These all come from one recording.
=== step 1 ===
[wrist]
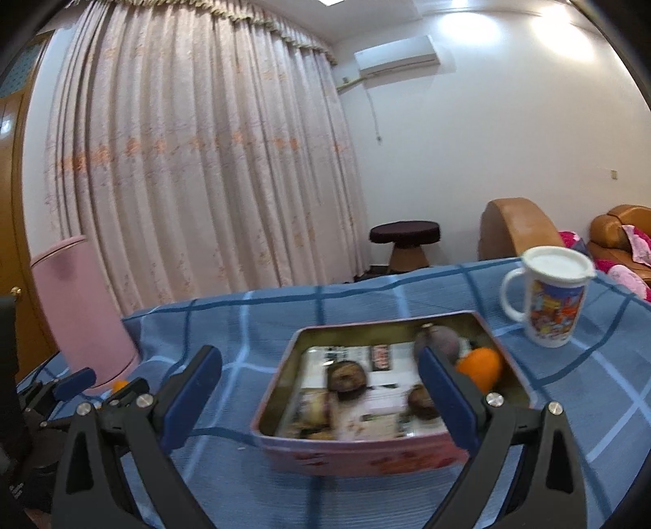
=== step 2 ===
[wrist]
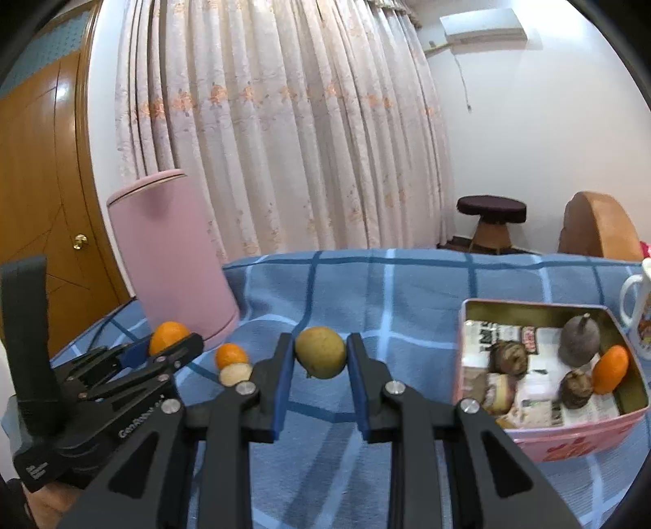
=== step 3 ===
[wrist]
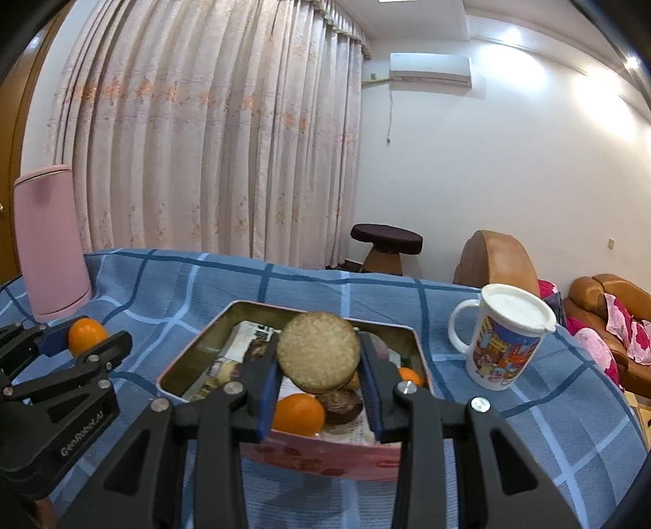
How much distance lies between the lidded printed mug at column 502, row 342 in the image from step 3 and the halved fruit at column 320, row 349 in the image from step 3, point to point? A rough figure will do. The halved fruit at column 320, row 349 in the image from step 3 lies at a distance from the lidded printed mug at column 502, row 342 in the image from step 3 of about 0.21 m.
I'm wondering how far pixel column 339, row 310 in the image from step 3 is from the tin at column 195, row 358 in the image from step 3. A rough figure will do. The actual distance between the tin at column 195, row 358 in the image from step 3 and pixel column 339, row 310 in the image from step 3 is close to 0.18 m.
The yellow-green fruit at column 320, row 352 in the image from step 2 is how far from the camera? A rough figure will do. The distance from the camera to the yellow-green fruit at column 320, row 352 in the image from step 2 comes out to 0.10 m.
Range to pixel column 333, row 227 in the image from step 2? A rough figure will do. The distance between the lens and pixel column 333, row 227 in the image from step 2 is 1.40 m.
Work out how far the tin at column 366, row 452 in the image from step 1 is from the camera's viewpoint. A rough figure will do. The picture puts the tin at column 366, row 452 in the image from step 1 at a depth of 0.12 m.
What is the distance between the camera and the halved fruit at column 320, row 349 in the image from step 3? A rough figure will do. From where the picture was taken, the halved fruit at column 320, row 349 in the image from step 3 is about 0.10 m away.
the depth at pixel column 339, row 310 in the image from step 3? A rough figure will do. From where the picture was taken, pixel column 339, row 310 in the image from step 3 is about 0.30 m away.
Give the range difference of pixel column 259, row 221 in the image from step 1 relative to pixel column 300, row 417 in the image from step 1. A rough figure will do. Pixel column 259, row 221 in the image from step 1 is more remote from the camera than pixel column 300, row 417 in the image from step 1 by 1.20 m.
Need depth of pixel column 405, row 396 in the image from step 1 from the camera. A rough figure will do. The depth of pixel column 405, row 396 in the image from step 1 is 0.20 m.
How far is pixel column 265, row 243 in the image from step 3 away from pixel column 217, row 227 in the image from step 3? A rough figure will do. Pixel column 265, row 243 in the image from step 3 and pixel column 217, row 227 in the image from step 3 are 0.38 m apart.
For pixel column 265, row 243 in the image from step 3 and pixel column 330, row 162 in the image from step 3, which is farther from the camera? Of pixel column 265, row 243 in the image from step 3 and pixel column 330, row 162 in the image from step 3, the more remote from the camera is pixel column 330, row 162 in the image from step 3.
